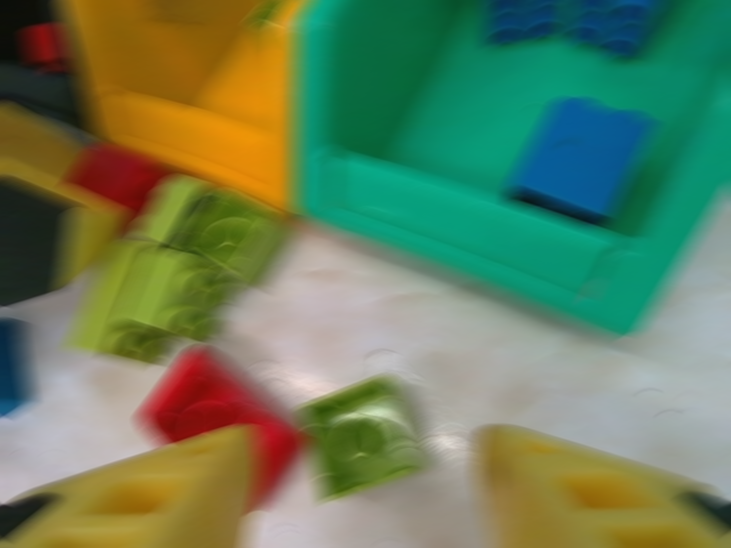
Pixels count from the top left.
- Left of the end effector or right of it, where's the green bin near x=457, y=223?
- Right.
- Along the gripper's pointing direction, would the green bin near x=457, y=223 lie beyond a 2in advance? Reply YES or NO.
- YES.
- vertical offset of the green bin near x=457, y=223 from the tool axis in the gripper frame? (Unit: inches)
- Up by 1in.
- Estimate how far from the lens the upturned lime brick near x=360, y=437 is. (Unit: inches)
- ~6in.
